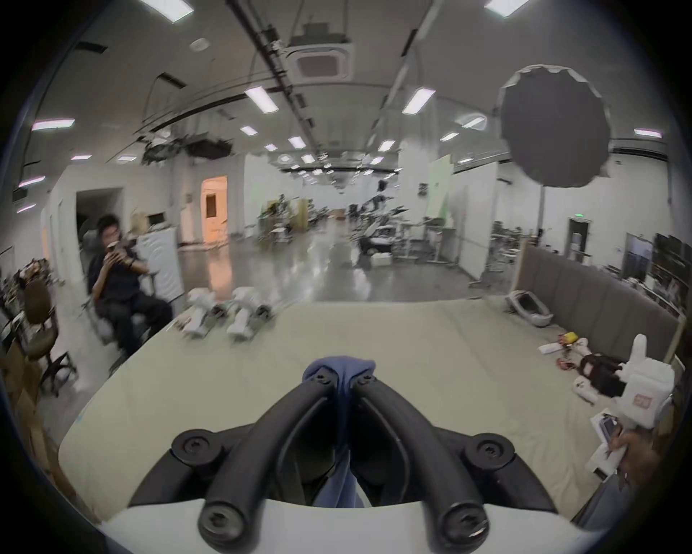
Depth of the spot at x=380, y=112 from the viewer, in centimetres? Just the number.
515
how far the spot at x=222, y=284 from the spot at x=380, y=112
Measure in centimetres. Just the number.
665
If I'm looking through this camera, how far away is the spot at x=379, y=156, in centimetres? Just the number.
657
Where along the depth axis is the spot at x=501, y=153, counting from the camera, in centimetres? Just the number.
510
